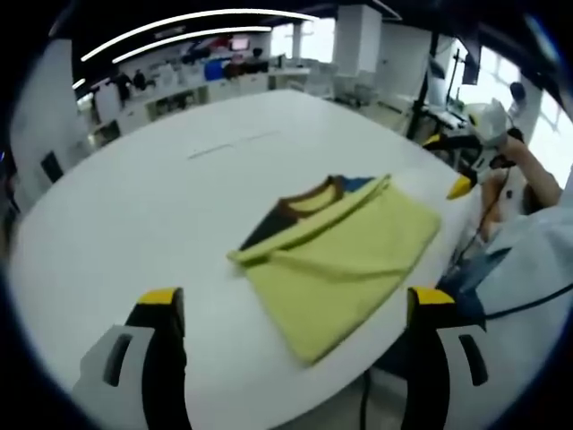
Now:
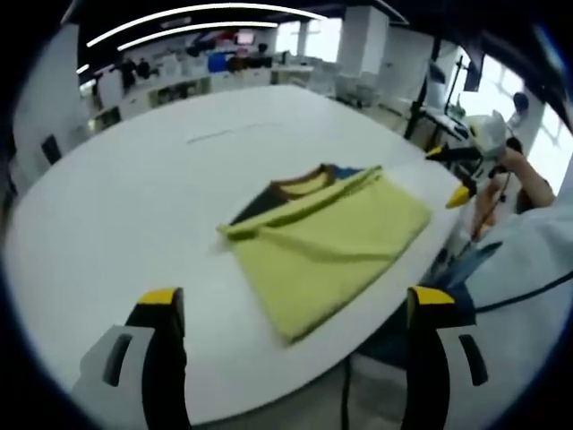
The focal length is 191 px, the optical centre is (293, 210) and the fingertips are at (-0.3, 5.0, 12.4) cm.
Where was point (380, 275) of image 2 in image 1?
[394, 290]
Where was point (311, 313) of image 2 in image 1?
[329, 335]
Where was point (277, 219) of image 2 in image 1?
[289, 243]
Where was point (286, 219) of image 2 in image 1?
[298, 242]
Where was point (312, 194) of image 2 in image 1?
[322, 211]
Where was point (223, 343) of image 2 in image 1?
[241, 367]
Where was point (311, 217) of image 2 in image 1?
[322, 236]
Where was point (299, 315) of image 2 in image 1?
[316, 337]
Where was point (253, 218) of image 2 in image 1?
[264, 242]
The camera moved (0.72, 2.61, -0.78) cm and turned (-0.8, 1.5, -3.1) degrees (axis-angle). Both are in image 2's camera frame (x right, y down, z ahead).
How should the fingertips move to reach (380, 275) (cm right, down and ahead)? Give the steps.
In image 1: (394, 290)
Lens distortion: too large to triangulate
Depth ≈ 23.8 cm
Right of the camera ≈ 12.4 cm
Down from the camera ≈ 9.2 cm
From the fingertips = (right, down, depth) - fingertips = (12.4, 9.2, 23.8) - (-0.3, 5.0, 12.4) = (12.7, 4.2, 11.4) cm
If I closed now, would that point be between the fingertips? no
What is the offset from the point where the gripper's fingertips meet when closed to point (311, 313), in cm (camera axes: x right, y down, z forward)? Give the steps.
In image 1: (329, 335)
Lens distortion: too large to triangulate
Depth ≈ 19.2 cm
Right of the camera ≈ 2.0 cm
Down from the camera ≈ 11.7 cm
From the fingertips = (right, down, depth) - fingertips = (2.0, 11.7, 19.2) - (-0.3, 5.0, 12.4) = (2.3, 6.7, 6.8) cm
If I closed now, would that point be between the fingertips? no
